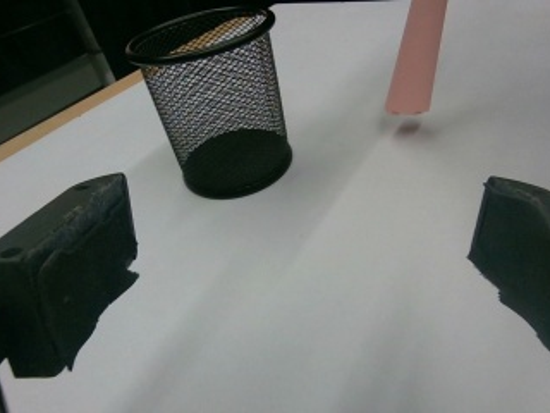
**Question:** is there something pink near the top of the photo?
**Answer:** yes, a pink tapered object

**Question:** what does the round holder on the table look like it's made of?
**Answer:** black metal mesh

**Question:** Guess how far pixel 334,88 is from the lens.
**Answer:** 35.5 cm

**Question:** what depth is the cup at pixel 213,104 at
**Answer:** 21.7 cm

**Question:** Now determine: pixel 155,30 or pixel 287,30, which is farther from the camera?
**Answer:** pixel 287,30

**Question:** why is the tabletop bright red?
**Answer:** the tabletop isn't red, it's white or light grey.

